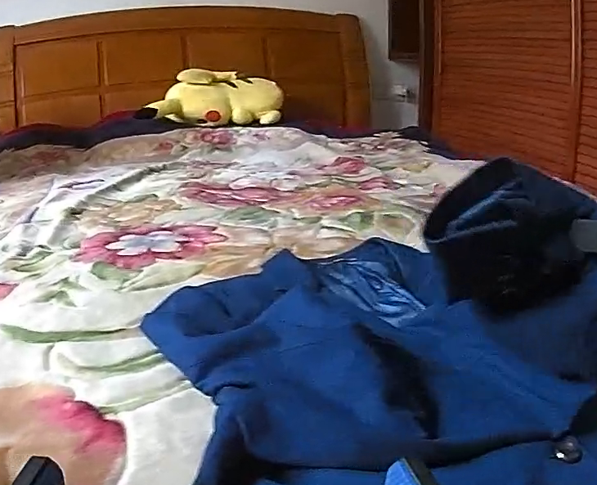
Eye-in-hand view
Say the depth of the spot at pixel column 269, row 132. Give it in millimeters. 1589 millimeters.
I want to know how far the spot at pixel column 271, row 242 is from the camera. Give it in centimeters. 67.7 centimeters.
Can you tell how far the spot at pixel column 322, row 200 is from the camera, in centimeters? 93.9 centimeters.
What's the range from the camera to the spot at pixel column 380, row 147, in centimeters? 163.0 centimeters.
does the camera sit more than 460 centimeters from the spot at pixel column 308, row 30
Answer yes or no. No.
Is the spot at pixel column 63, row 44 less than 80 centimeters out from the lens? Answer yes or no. No.
